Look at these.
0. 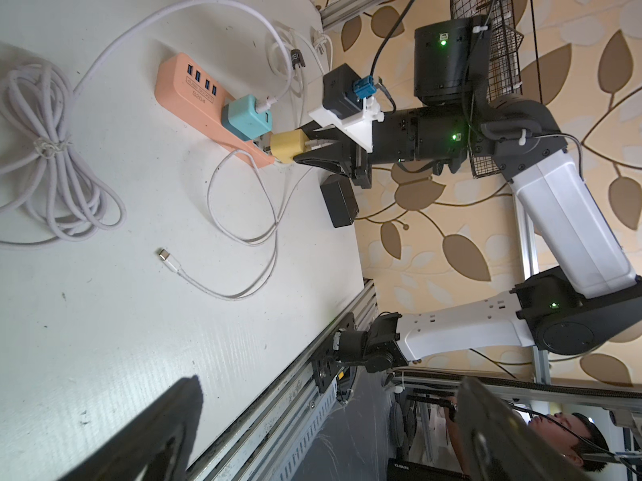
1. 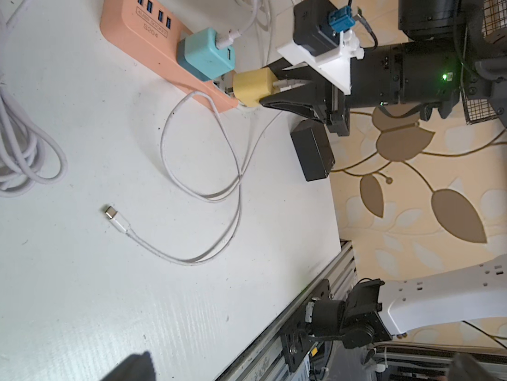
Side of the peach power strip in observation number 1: left.
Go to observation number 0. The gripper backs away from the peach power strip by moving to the right.
